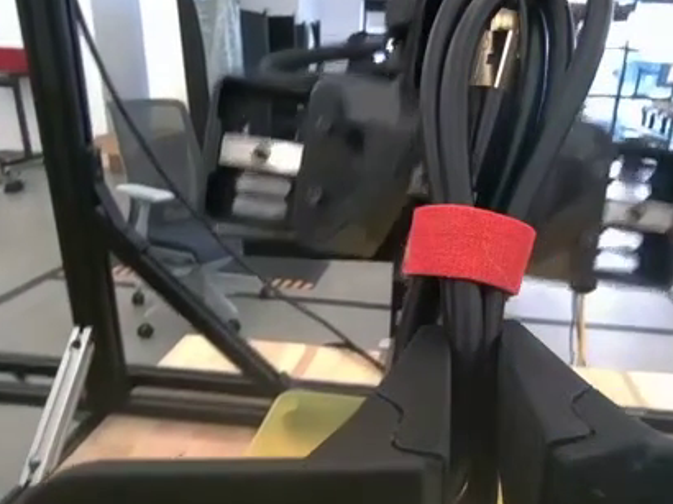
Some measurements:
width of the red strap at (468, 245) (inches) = 0.5
